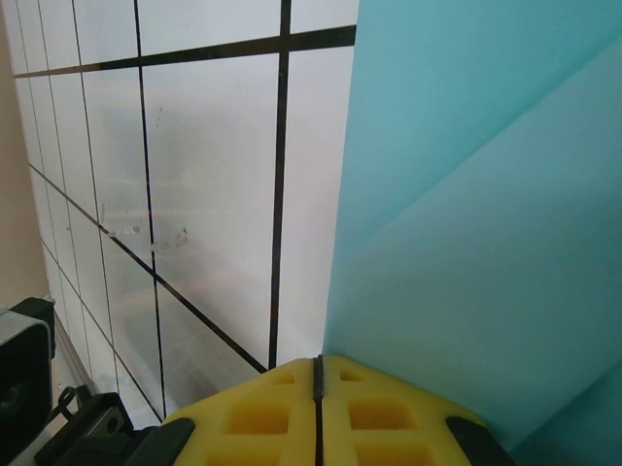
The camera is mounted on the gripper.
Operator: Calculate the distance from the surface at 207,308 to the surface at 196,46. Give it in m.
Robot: About 0.097 metres
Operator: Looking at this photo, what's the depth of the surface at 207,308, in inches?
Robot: About 6.1 inches
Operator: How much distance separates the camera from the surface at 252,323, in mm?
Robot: About 130 millimetres
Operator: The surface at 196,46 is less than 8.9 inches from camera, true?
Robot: Yes
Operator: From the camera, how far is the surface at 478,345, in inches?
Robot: About 2.6 inches
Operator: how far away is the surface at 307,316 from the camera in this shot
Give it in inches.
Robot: About 4.2 inches
